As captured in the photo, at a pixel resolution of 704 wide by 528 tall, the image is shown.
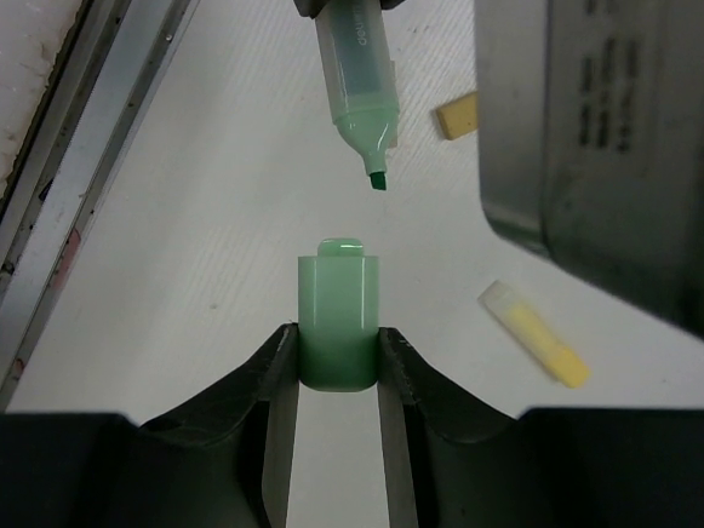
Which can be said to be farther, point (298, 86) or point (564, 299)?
point (564, 299)

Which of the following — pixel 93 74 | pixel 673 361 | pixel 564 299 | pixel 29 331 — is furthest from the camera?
pixel 673 361

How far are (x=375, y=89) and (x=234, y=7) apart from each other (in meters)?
0.171

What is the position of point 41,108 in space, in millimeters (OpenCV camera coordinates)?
(-193, -97, 289)

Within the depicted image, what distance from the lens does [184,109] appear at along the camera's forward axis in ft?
0.955

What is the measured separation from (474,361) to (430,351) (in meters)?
0.040

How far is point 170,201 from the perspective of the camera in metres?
0.305

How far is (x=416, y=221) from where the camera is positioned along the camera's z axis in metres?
0.342

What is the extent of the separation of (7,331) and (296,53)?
270 mm

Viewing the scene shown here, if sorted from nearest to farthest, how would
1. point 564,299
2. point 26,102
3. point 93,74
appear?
1. point 26,102
2. point 93,74
3. point 564,299

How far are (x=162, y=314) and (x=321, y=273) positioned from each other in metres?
0.228

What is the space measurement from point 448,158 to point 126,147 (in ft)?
0.693

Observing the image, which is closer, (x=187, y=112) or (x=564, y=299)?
(x=187, y=112)

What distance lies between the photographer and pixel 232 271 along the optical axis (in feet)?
1.068

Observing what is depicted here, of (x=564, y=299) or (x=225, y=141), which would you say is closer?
(x=225, y=141)

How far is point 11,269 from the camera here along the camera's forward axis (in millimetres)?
317

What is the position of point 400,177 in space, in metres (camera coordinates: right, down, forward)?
(0.033, -0.060, 0.330)

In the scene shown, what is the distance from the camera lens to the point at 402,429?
0.070 m

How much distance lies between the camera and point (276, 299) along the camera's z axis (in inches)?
13.30

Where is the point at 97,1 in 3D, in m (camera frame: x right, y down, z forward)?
(-0.151, -0.156, 0.277)

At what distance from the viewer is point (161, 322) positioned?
0.326 meters

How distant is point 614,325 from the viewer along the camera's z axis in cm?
40.5

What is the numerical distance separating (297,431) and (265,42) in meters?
0.279
